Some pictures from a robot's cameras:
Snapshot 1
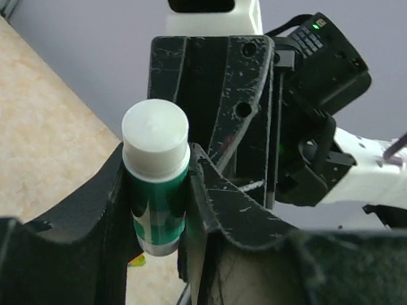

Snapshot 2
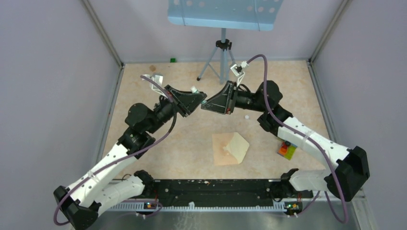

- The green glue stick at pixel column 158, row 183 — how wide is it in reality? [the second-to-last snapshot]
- 16 millimeters
